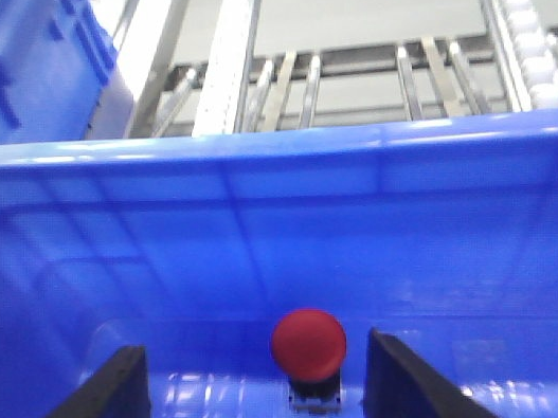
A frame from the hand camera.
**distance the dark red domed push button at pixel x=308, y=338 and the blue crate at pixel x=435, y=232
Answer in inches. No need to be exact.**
3 inches

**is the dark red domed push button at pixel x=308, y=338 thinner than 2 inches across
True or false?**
true

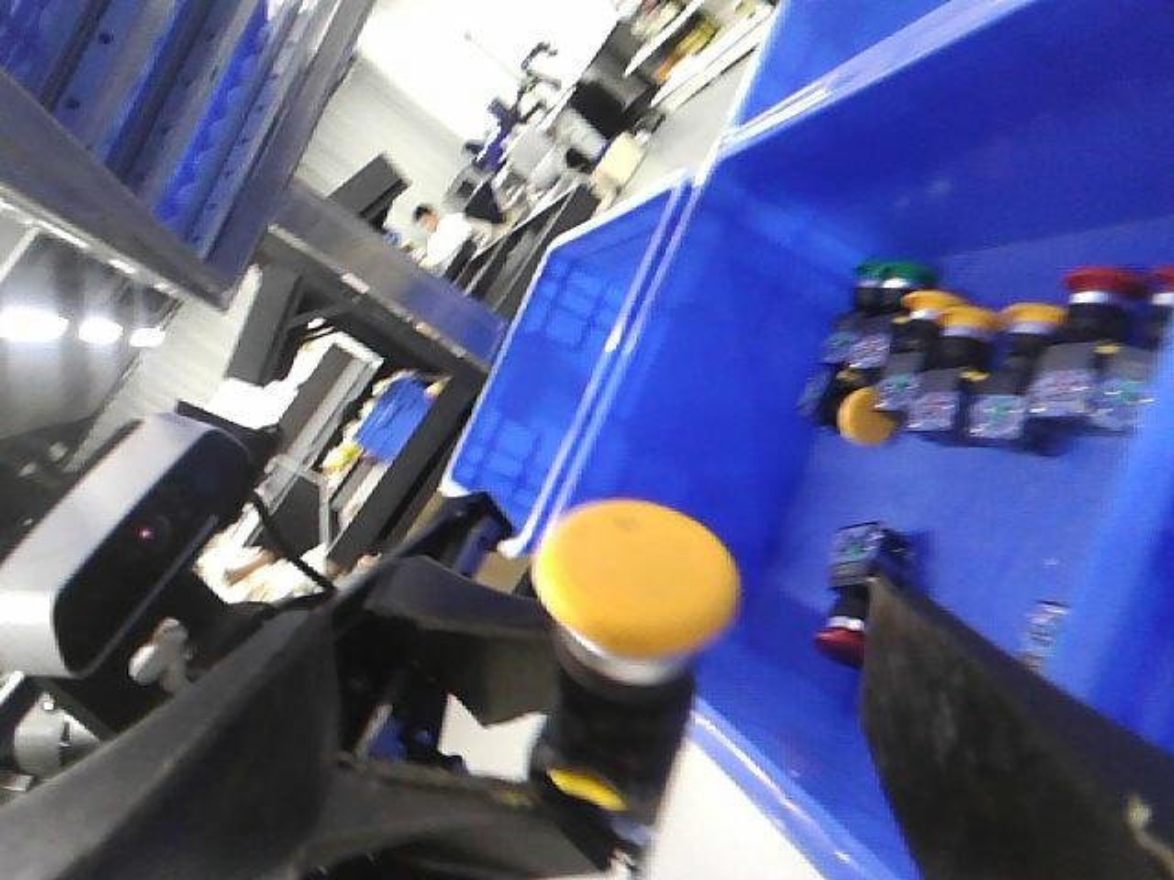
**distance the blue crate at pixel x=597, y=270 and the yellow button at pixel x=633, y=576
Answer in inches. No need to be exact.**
36 inches

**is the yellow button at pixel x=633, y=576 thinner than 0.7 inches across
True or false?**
false

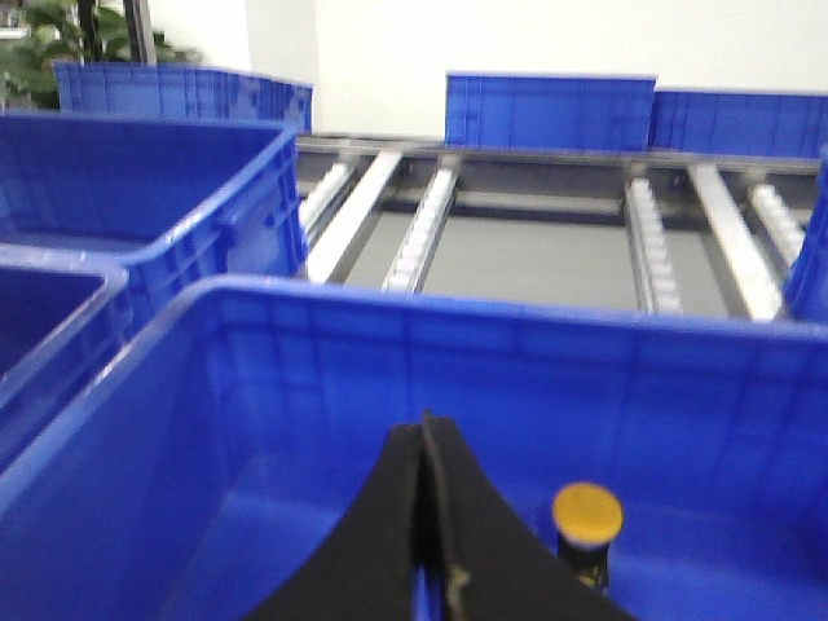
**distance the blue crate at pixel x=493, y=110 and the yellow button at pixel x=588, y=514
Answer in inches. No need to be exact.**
45 inches

